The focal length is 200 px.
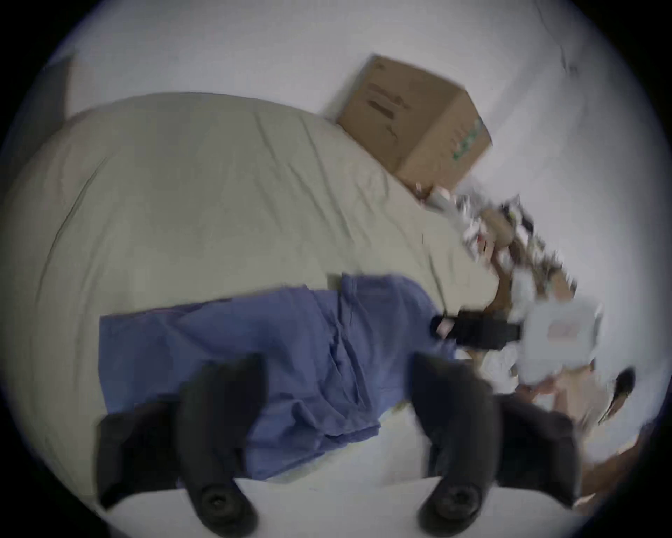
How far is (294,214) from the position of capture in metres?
0.302

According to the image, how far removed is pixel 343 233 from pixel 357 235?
0.030m

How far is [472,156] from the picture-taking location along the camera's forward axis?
784 mm

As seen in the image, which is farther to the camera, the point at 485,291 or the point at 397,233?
the point at 485,291

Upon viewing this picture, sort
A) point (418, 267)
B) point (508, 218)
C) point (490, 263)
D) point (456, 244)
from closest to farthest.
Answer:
point (418, 267)
point (456, 244)
point (490, 263)
point (508, 218)

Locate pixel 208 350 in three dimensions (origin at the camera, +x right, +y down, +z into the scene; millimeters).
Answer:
(-112, 70, 141)

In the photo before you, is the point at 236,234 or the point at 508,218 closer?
the point at 236,234

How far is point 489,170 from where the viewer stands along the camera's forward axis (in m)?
1.631

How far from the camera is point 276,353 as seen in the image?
0.549 ft

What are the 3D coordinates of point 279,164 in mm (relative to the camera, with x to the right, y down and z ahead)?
(-118, -221, 369)

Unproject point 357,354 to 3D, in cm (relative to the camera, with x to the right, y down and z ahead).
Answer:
(2.3, 9.1, 20.3)

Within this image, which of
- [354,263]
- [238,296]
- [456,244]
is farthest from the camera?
[456,244]

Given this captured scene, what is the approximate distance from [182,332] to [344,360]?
0.522 ft

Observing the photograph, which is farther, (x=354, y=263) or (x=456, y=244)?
(x=456, y=244)

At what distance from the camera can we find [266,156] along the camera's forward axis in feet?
1.201

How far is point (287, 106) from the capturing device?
0.751 m

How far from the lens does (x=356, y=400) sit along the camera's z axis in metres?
0.175

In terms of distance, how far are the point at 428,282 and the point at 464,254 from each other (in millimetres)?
435

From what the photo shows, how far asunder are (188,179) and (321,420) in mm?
359

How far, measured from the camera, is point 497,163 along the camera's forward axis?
5.226ft

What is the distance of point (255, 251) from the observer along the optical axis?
0.229 meters

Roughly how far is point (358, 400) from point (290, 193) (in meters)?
0.326

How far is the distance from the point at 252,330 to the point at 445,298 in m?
0.394
